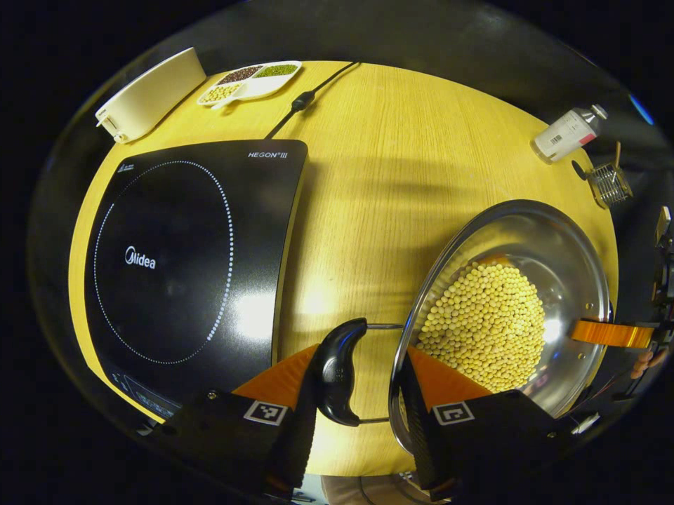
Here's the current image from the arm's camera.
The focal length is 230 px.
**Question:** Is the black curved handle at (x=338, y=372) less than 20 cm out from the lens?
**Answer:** Yes

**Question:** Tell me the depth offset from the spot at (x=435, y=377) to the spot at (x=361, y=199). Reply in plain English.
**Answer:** The gap is 11 cm.

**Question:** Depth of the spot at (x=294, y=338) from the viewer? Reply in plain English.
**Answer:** Estimated at 17 cm.

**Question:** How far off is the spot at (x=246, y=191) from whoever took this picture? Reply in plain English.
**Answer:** The depth is 15 cm.

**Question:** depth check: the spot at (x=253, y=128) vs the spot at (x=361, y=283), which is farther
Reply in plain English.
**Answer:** The spot at (x=253, y=128), by depth.

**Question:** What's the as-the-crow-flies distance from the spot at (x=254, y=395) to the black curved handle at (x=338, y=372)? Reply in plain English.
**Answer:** Best guess: 5 cm.

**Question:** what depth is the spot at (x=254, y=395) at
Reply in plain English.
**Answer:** It's roughly 8 cm from the lens.

